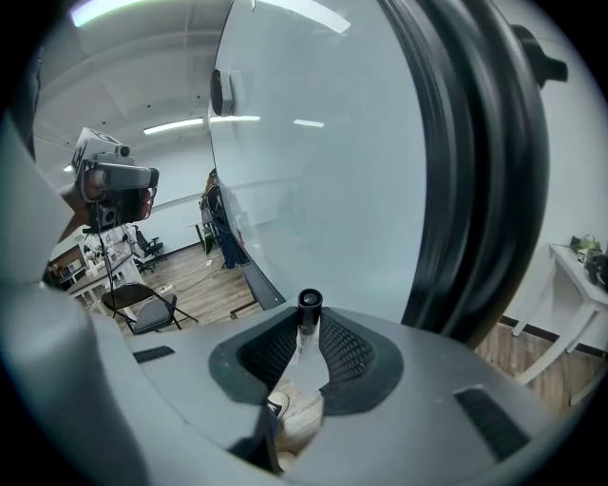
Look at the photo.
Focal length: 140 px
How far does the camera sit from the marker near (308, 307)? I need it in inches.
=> 3.8 inches
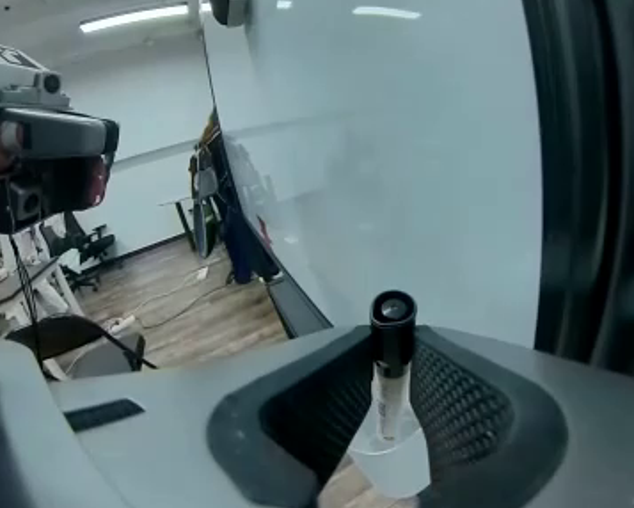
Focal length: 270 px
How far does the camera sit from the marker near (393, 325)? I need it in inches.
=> 4.0 inches
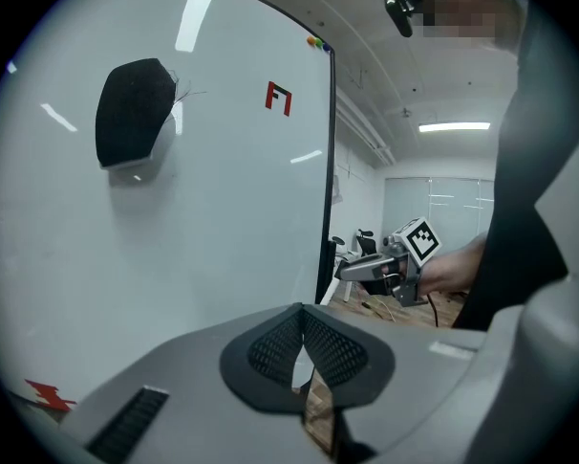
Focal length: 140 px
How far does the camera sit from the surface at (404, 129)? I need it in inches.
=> 91.2 inches
